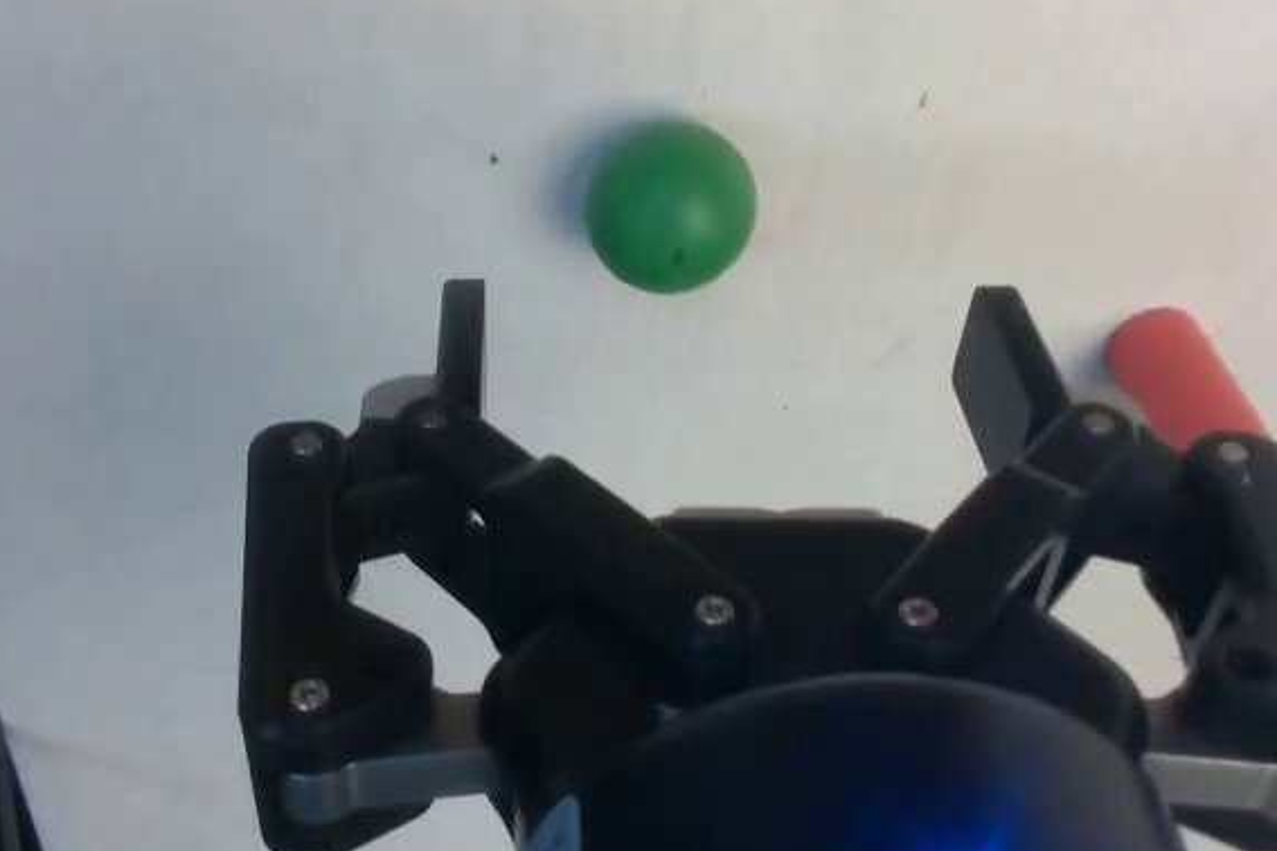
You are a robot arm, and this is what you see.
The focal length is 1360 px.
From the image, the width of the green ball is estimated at 4.3 centimeters.
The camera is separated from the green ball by 33.7 centimeters.
